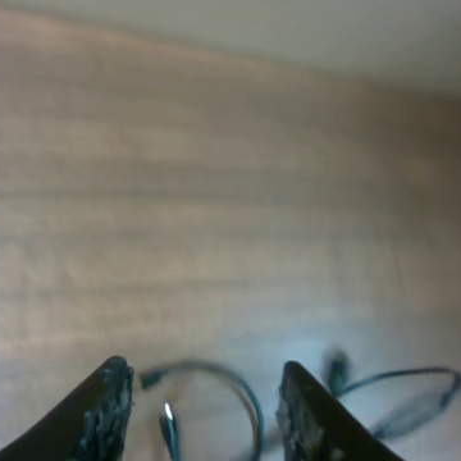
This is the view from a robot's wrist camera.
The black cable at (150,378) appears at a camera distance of 0.39 m.
